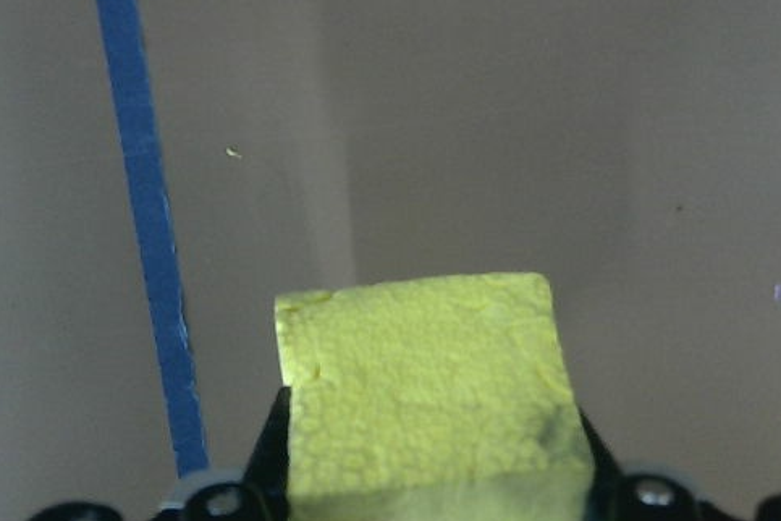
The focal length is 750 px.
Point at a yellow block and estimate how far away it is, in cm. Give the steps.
Pixel: (437, 426)
Endpoints: (290, 425), (575, 405)
Size in pixels = sqrt((575 - 290)^2 + (425 - 405)^2) = 286 px
Real size: about 5.1 cm
Distance = focal length * real size / size in pixels = 750 * 5.1 / 286 = 13.4 cm
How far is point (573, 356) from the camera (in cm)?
23.6
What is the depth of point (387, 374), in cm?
14.0
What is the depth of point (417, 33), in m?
0.201
